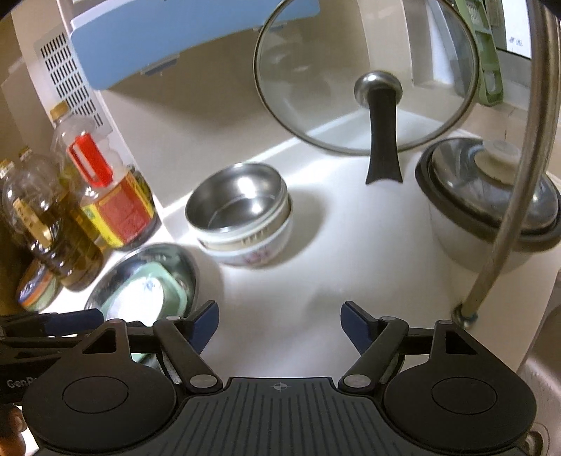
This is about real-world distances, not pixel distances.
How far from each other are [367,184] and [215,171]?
0.235 m

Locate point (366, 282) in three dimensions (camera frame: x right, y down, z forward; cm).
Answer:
(9.4, 4.3, 26.7)

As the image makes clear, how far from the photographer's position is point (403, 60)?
0.348m

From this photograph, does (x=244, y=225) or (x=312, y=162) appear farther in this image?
(x=312, y=162)

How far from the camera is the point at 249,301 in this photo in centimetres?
28.8

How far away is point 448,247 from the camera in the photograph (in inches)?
9.80

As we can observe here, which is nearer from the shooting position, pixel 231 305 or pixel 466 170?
pixel 466 170

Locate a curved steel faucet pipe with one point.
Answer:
(525, 196)

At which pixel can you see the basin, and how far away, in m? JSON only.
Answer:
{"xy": [182, 260], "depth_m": 0.308}

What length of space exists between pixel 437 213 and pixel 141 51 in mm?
354

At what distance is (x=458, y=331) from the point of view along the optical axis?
7.2 cm

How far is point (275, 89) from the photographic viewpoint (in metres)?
0.350

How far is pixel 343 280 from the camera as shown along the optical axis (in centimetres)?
27.6

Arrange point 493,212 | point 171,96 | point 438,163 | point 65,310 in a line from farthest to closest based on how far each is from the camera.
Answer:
point 65,310 → point 171,96 → point 438,163 → point 493,212

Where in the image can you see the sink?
(540,371)

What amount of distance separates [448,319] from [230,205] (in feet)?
0.947

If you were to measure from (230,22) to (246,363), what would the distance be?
1.185ft

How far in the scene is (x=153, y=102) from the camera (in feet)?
0.912

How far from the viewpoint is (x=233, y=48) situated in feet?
0.943

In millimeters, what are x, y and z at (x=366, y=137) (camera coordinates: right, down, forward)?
(174, -207, 468)
